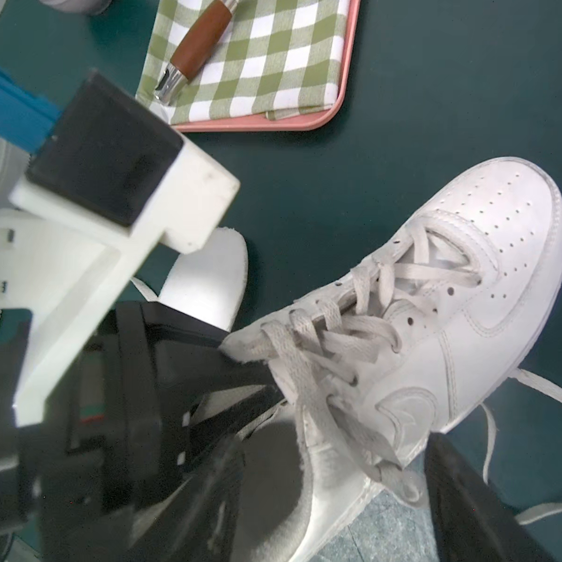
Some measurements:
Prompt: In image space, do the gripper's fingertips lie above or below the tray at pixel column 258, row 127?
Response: Below.

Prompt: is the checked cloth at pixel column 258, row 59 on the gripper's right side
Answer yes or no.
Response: No.

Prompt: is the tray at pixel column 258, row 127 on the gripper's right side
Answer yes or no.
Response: No.

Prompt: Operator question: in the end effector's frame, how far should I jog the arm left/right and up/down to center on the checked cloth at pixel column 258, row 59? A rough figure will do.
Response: 7 centimetres left / 13 centimetres up.

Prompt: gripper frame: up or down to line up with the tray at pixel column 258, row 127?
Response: Up.

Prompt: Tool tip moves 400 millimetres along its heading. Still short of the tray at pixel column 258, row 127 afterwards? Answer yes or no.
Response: No.

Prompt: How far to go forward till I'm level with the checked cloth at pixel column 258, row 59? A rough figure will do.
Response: 32 centimetres forward.

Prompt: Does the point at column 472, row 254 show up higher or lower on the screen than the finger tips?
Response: Higher.

